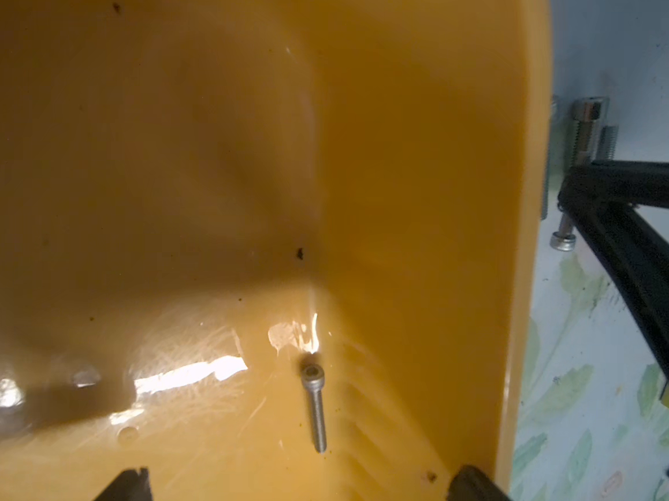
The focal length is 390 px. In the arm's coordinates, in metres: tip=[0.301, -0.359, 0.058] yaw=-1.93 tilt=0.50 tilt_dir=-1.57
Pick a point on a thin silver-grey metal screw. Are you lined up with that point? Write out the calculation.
Thin silver-grey metal screw: at (311, 371)
Going straight down, the gripper lands at: (241, 380)
Gap right in the picture ~ 0.026 m
Gap up in the picture ~ -0.004 m
Picture right, in the arm's axes = (cos(yaw), sin(yaw)) = (cos(-1.93), sin(-1.93)) = (-0.352, -0.936)
Picture up, in the arm's axes = (-sin(yaw), cos(yaw)) = (0.936, -0.352)
Move = gap right * picture right + gap up * picture up = 0.026 * (-0.352, -0.936) + (-0.004) * (0.936, -0.352) = (-0.013, -0.023) m
Target = tip + move = (0.301, -0.359) + (-0.013, -0.023) = (0.288, -0.382) m
Length of the move = sqrt((-0.013)**2 + (-0.023)**2) = 0.026 m
Lined up (within 0.02 m)? 0.026 >= 0.02, so no
